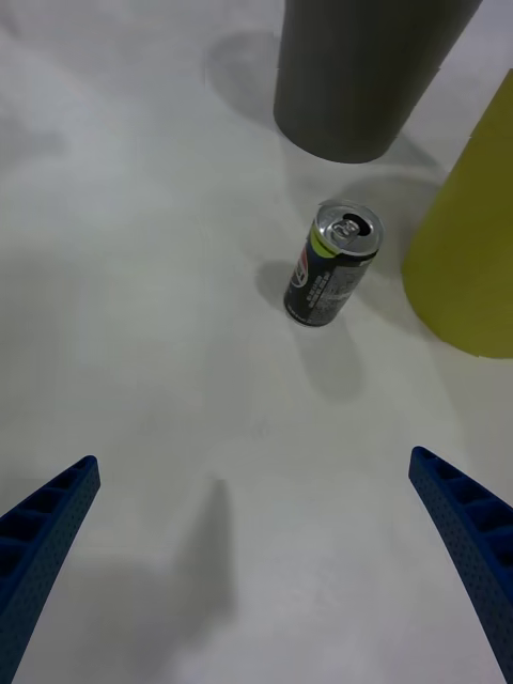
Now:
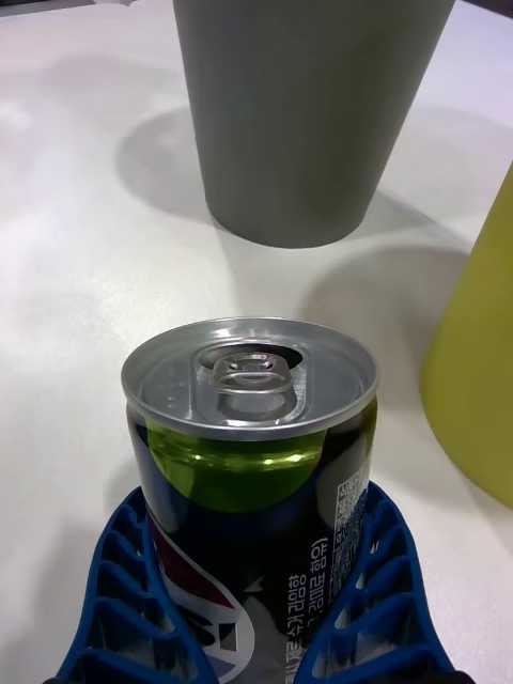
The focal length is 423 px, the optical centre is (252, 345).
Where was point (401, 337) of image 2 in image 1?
[395, 233]
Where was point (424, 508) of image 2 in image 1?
[388, 326]
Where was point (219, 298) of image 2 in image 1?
[277, 184]
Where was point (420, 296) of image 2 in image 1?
[414, 211]
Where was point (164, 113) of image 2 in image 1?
[244, 33]
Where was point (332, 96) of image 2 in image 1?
[387, 53]
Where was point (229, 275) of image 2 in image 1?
[285, 170]
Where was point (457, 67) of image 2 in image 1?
[492, 41]
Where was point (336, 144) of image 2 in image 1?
[381, 88]
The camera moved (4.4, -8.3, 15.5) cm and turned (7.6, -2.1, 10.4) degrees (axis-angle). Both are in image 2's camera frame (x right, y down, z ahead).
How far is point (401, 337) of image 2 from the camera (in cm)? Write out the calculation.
In image 1: (395, 233)
Lens distortion: small
With the camera's turn undone = (395, 233) rotated by (-7.6, 2.1, -10.4) degrees = (391, 265)
Shift in y = 265 - 337 = -72 px
Pixels from centre = 265 - 345 = -80 px
Depth = (focal length * move down - pixels from centre * move ahead) / shift = (423 * (-8.3) - (-80) * 15.5) / (-72) = (-3510.9 - (-1240)) / (-72) = -2270.9 / (-72) = 31.5 cm
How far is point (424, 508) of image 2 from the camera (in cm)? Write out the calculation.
In image 1: (388, 326)
Lens distortion: small
With the camera's turn undone = (388, 326) rotated by (-7.6, 2.1, -10.4) degrees = (404, 356)
Shift in y = 356 - 508 = -152 px
Pixels from centre = 356 - 345 = 11 px
Depth = (focal length * move down - pixels from centre * move ahead) / shift = (423 * (-8.3) - 11 * 15.5) / (-152) = (-3510.9 - 170.5) / (-152) = -3681.4 / (-152) = 24.2 cm
